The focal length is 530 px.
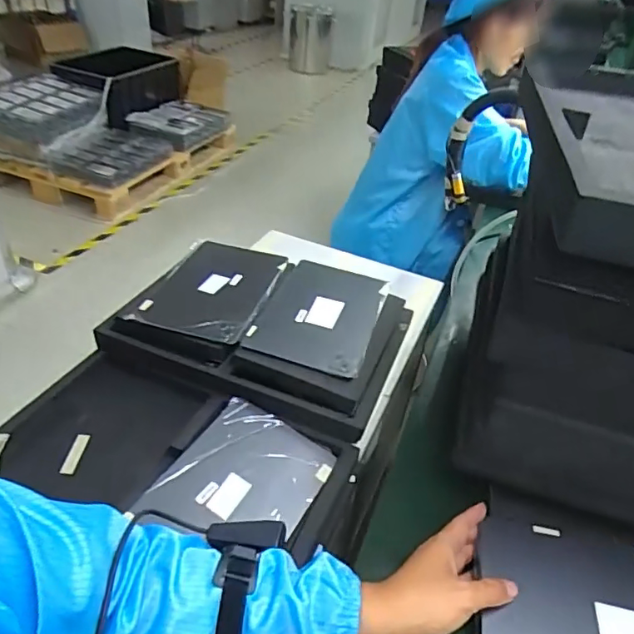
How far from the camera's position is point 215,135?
8.092ft

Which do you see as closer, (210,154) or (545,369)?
(545,369)

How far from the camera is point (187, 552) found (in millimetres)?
447

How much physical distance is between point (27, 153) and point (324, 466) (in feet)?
6.332

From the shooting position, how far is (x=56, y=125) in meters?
2.161

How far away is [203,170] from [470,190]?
5.258ft

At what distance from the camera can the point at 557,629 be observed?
493 millimetres

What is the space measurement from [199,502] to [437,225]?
0.951m

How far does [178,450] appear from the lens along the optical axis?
0.666 metres

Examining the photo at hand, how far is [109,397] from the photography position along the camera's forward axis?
73.7cm

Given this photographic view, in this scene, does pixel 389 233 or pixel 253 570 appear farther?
pixel 389 233

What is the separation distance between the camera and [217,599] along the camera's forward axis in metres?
0.418

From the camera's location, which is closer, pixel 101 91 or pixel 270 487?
pixel 270 487

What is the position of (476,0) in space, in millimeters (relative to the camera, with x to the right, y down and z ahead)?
(342, -679, 1131)

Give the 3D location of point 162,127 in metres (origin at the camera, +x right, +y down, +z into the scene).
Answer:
(-0.681, -0.835, 2.324)

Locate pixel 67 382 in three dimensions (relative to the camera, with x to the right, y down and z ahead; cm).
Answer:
(-35.1, 9.2, 74.3)

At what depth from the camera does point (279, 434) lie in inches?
27.60

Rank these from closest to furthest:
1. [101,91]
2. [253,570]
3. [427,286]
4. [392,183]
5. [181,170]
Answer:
[253,570] < [427,286] < [392,183] < [101,91] < [181,170]

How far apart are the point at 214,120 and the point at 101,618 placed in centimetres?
244.7

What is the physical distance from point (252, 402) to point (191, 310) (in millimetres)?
185

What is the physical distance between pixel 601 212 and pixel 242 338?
511 mm

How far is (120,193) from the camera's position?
2114mm

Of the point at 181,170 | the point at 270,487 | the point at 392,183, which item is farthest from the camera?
the point at 181,170
